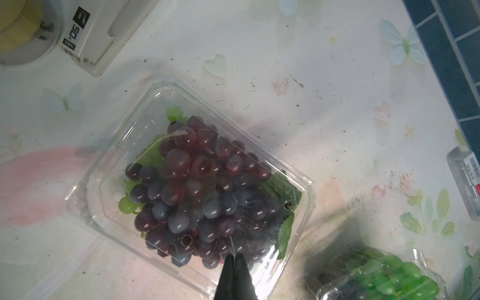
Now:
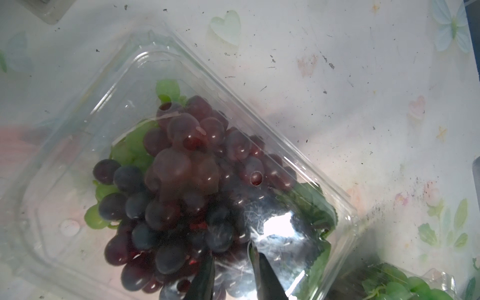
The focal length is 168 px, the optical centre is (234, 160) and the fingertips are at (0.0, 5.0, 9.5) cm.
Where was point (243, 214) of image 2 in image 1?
[229, 195]
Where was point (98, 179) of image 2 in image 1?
[128, 177]
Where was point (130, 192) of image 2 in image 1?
[150, 182]
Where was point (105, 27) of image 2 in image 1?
[132, 76]
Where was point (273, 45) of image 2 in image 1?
[252, 74]
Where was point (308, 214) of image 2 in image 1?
[279, 195]
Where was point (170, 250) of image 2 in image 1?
[178, 218]
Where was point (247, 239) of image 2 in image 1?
[232, 211]
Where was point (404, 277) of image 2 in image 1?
[381, 255]
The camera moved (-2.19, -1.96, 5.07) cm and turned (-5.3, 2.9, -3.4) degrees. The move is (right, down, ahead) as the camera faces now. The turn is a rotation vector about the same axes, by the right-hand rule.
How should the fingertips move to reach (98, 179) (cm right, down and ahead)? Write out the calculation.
In image 1: (128, 177)
Lens distortion: small
Without the rotation = (128, 177) rotated by (5.3, -2.9, 3.4) degrees = (116, 155)
Shift in y = 155 - 179 = -24 px
Pixels from centre = 155 - 160 = -5 px
Depth = (focal length * move down - pixels from centre * move ahead) / shift = (168 * (-1.96) - (-5) * 5.07) / (-24) = (-329.28 - (-25.35)) / (-24) = -303.93 / (-24) = 12.7 cm
Right of the camera = (x - centre x) * depth / focal length = (98 - 234) * 12.7 / 168 = -10.3 cm
Down from the camera = (y - centre y) * depth / focal length = (179 - 160) * 12.7 / 168 = 1.4 cm
From the fingertips = (right, down, depth) - fingertips = (-10.3, 1.4, 12.7) - (0.0, 5.0, 9.5) = (-10.3, -3.6, 3.2) cm
Between the fingers? no
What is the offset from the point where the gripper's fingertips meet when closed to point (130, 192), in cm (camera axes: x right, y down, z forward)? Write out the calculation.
In image 1: (150, 182)
Lens distortion: small
Without the rotation = (150, 182) rotated by (5.3, -2.9, 3.4) degrees = (139, 161)
Shift in y = 161 - 192 = -31 px
Pixels from centre = 161 - 160 = 1 px
Depth = (focal length * move down - pixels from centre * move ahead) / shift = (168 * (-1.96) - 1 * 5.07) / (-31) = (-329.28 - 5.07) / (-31) = -334.35 / (-31) = 10.8 cm
Right of the camera: about -6.7 cm
Down from the camera: about 1.9 cm
From the fingertips = (right, down, depth) - fingertips = (-6.7, 1.9, 10.8) - (0.0, 5.0, 9.5) = (-6.7, -3.1, 1.3) cm
Between the fingers? no
